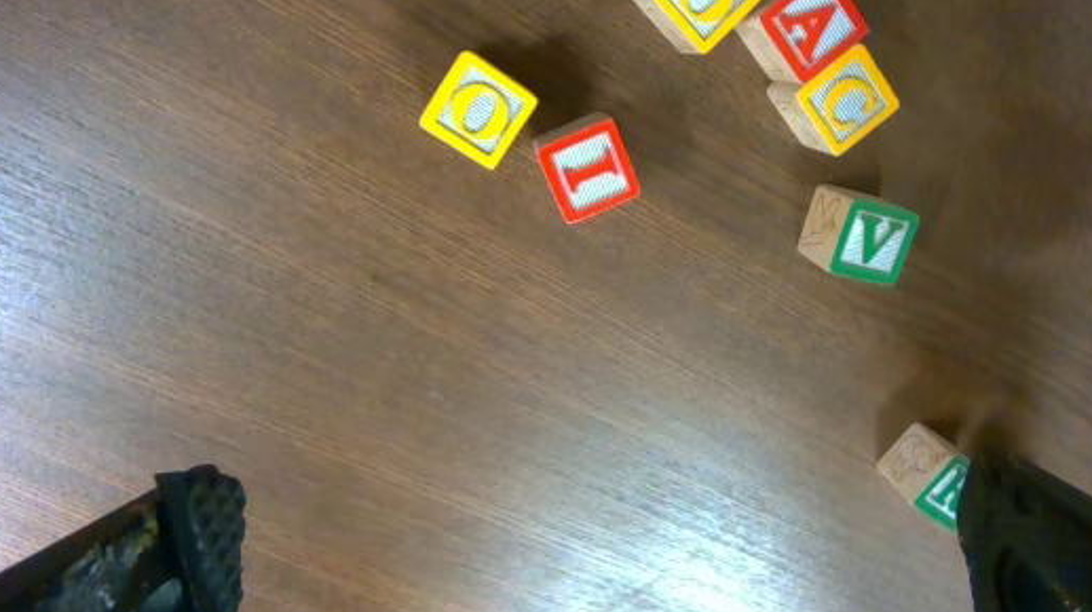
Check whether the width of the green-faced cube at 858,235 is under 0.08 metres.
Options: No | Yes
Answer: Yes
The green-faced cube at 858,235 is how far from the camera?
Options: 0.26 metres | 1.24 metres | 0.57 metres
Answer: 0.26 metres
